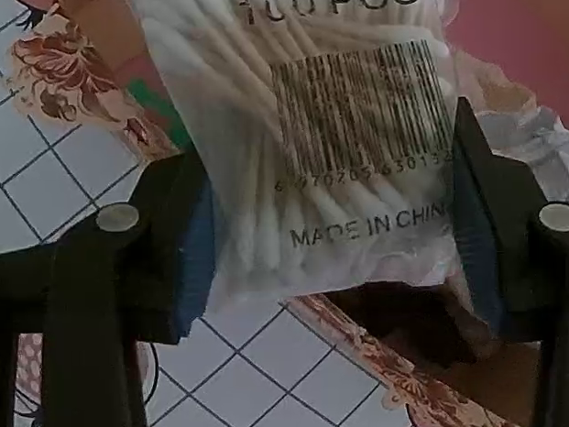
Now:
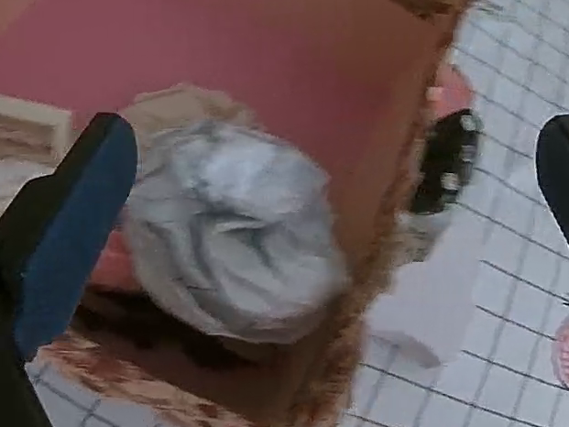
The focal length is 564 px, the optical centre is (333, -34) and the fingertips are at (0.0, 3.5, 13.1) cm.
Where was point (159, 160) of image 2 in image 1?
[539, 153]
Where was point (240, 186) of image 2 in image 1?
out of view
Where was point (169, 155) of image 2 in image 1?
[555, 151]
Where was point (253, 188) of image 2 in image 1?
out of view
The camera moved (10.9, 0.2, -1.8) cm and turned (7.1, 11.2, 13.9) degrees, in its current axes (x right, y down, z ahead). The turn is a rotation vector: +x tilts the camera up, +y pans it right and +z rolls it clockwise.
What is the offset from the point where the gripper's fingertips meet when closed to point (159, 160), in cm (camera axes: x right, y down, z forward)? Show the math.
Same point in image 1: (539, 153)
Lens distortion: too large to triangulate
Depth by eye ≈ 18.9 cm
Right of the camera ≈ -6.3 cm
Down from the camera ≈ 7.1 cm
Offset = (right, down, depth) − fingertips = (-6.3, 7.1, 18.9) − (0.0, 3.5, 13.1) = (-6.3, 3.6, 5.8) cm
If I closed now, would that point be between the fingertips? no
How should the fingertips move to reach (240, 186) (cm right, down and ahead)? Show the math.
Same point in image 1: out of view, so can't triangulate
Depth by eye ≈ 18.9 cm
Right of the camera ≈ -3.3 cm
Down from the camera ≈ 7.9 cm
Offset = (right, down, depth) − fingertips = (-3.3, 7.9, 18.9) − (0.0, 3.5, 13.1) = (-3.3, 4.4, 5.8) cm
If I closed now, would that point be between the fingertips? no
